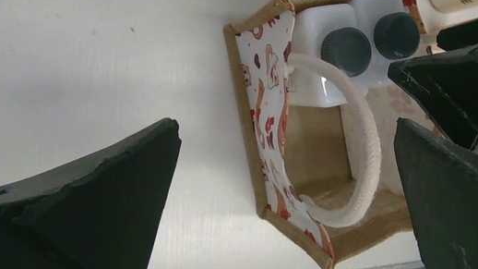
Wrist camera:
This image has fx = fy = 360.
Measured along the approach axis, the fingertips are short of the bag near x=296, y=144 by 13 centimetres.
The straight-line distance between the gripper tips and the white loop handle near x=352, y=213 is 7 centimetres.
